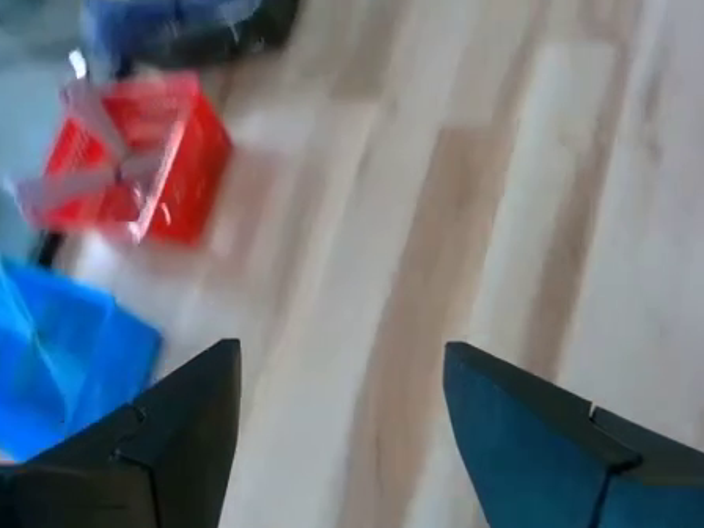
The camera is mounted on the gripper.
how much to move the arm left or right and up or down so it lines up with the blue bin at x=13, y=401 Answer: left 22.7 cm / down 16.3 cm
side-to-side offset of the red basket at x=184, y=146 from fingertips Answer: left 8.3 cm
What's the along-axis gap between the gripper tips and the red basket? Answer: 24.7 cm
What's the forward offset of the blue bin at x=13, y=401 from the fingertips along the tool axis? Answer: 23.7 cm
